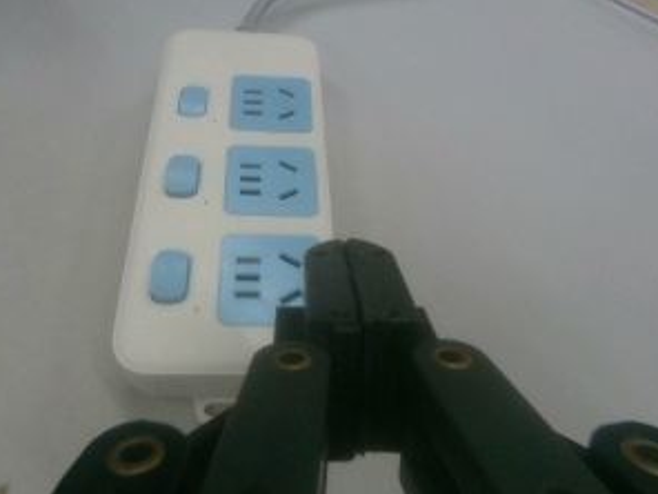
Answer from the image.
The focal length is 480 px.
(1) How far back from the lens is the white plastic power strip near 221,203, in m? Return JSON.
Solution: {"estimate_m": 0.172}
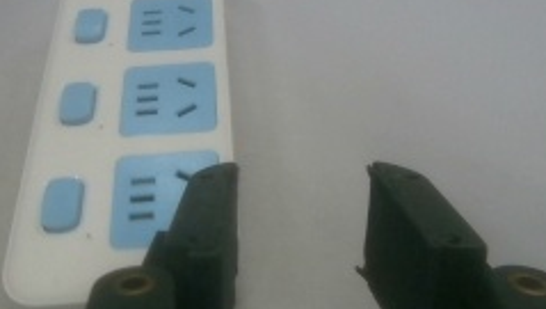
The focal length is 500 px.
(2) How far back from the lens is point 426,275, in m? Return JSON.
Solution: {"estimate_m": 0.076}
